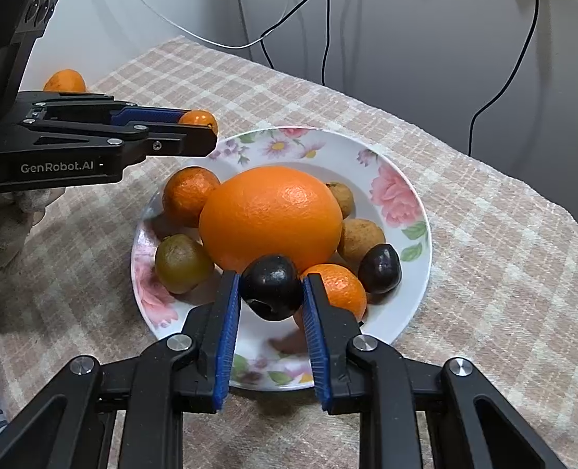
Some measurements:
From the camera, how far is the flowered plate at column 409, row 205?
a. 7.3 cm b. 4.6 cm c. 18.6 cm d. 11.7 cm
c
Check whether the mandarin at column 190, row 195 lies at a greater depth than the dark plum at column 380, row 268.
a. Yes b. No
a
Estimate how far the flowered plate at column 409, row 205 lies from the dark plum at column 380, row 268 in the physical scene.
a. 3.0 cm b. 5.5 cm
b
Less than 10 cm between the lens and the big orange at column 271, row 216?
a. Yes b. No
b
Does the dark round fruit at column 272, row 292 fall at a range of less than 14 cm from the camera?
a. Yes b. No
a
